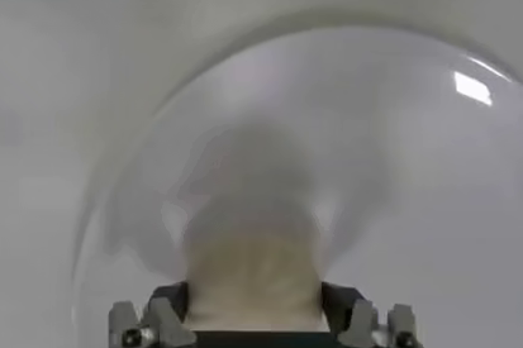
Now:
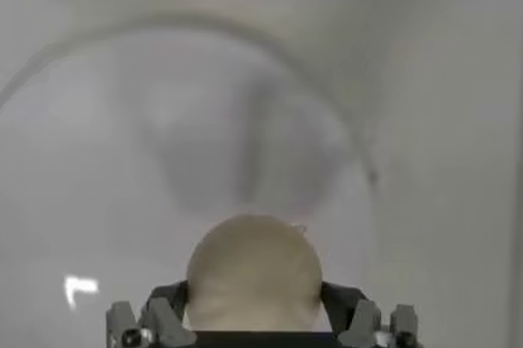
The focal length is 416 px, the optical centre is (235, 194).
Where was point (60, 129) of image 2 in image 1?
[192, 195]
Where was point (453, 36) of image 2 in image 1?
out of view
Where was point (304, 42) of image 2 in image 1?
[478, 44]
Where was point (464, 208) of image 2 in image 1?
out of view
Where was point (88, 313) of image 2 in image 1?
out of view
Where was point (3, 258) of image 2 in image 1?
out of view
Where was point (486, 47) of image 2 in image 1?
out of view
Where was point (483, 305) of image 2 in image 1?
out of view
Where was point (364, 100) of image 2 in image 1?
out of view
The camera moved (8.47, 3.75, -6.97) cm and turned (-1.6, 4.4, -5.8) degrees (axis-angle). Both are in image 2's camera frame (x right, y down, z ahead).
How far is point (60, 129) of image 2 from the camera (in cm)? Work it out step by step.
In image 1: (192, 195)
Lens distortion: small
Without the rotation = (192, 195) rotated by (1.6, -4.4, 5.8) degrees = (160, 177)
Shift in x = 160 − 60 = 100 px
Pixels from centre = 160 − 235 = -75 px
Depth = (focal length × move right − pixels from centre × move ahead) ÷ shift = (416 × 8.47 − (-75) × (-6.97)) ÷ 100 = (3523.52 − 522.75) ÷ 100 = 3000.77 ÷ 100 = 30.0 cm
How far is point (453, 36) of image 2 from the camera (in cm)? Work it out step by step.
In image 1: out of view, so can't triangulate
Depth by eye ≈ 35.5 cm
